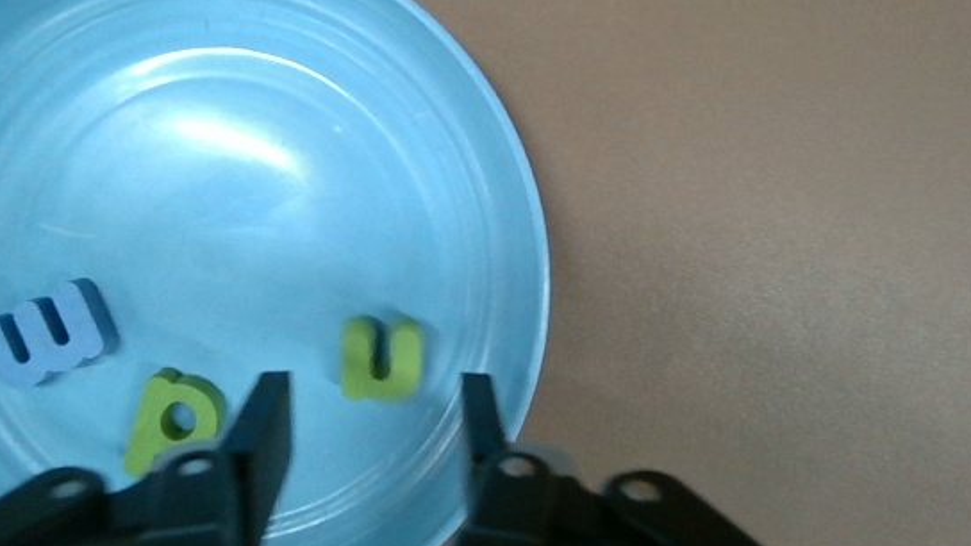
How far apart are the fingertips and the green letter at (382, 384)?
About 36 millimetres
